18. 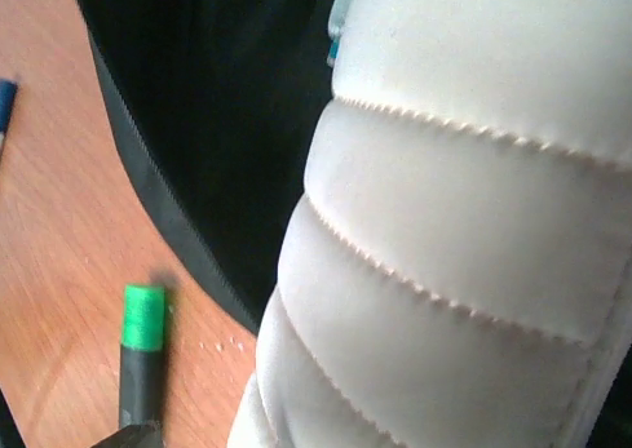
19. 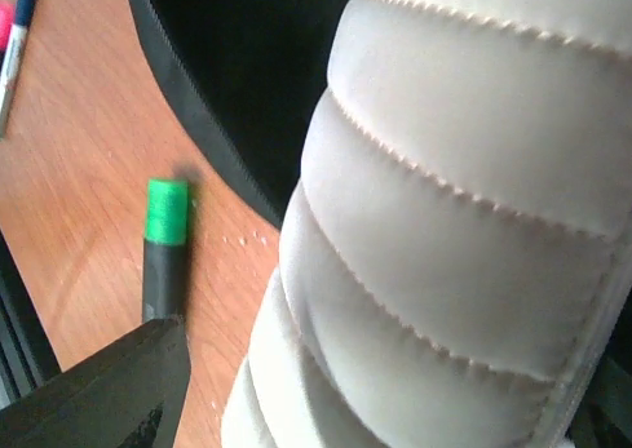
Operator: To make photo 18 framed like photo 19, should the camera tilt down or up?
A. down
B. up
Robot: A.
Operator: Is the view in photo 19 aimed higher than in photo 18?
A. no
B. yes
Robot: A.
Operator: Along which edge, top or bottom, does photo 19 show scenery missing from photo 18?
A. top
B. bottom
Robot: B.
